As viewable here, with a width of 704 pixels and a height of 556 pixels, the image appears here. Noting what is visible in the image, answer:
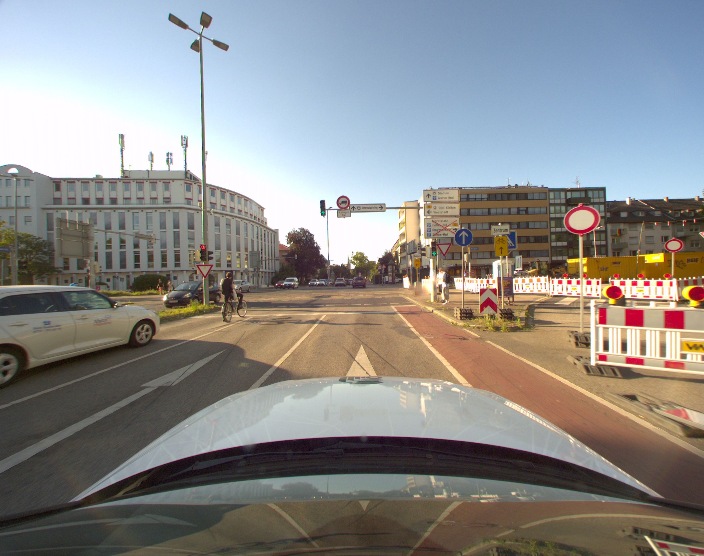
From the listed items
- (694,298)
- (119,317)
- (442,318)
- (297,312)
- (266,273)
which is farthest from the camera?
(266,273)

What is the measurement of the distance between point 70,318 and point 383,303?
1176 centimetres

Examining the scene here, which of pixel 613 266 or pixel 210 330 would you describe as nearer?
pixel 210 330

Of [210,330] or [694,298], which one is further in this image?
[694,298]

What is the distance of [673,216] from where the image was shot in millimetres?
53217

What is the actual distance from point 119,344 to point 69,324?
113 centimetres

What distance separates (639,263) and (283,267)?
6704cm

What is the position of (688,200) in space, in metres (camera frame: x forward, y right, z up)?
(58.38, 73.44, 16.60)

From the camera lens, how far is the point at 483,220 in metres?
51.3

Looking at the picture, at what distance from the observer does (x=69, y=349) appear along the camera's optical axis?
4.70 m

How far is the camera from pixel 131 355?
5.46 meters

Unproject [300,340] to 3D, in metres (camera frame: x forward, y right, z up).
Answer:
(6.41, -1.37, -1.54)

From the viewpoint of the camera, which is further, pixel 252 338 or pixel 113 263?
pixel 113 263

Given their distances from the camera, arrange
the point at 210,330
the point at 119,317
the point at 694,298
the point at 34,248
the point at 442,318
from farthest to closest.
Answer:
the point at 34,248 > the point at 694,298 > the point at 442,318 > the point at 210,330 > the point at 119,317

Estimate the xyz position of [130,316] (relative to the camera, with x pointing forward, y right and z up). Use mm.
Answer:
(5918, -5079, -888)

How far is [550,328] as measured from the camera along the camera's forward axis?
709 centimetres

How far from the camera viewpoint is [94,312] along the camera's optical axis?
5177mm

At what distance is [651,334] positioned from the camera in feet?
21.1

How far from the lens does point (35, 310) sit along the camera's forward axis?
445cm

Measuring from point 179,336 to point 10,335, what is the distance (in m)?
3.47

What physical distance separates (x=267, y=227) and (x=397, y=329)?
230ft

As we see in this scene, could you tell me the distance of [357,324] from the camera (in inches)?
328

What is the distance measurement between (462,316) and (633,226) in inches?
2721
